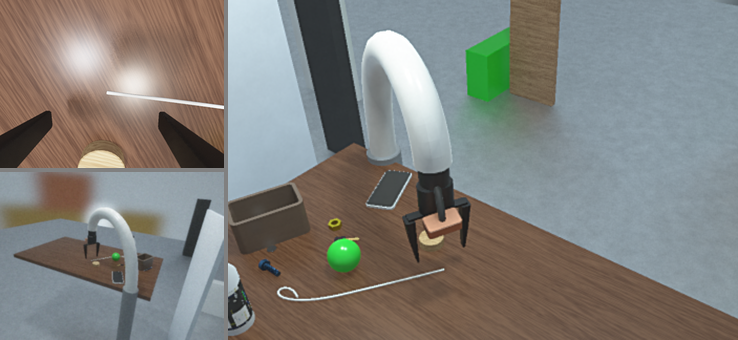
**Depth estimate for the cylinder at column 102, row 161, please.**
Somewhere near 14.6 cm.

**What's the distance between the surface at column 118, row 70 and the cylinder at column 102, row 161?**
approx 9.9 cm

**Estimate the camera's range to the surface at column 17, row 63.**
Its depth is about 14.8 cm.

**What's the camera depth reading for the surface at column 207, row 9?**
13.5 cm from the camera.

**So how far is the surface at column 173, row 20 from the surface at column 17, row 63?**
They're about 16.7 cm apart.

**Depth to the surface at column 144, row 29, please.**
About 13.9 cm.

**Depth to the surface at column 145, row 87, please.**
Maybe 15.1 cm.

**Less than 28 cm from the camera: is that where the surface at column 118, row 70 is? Return a boolean.**
True

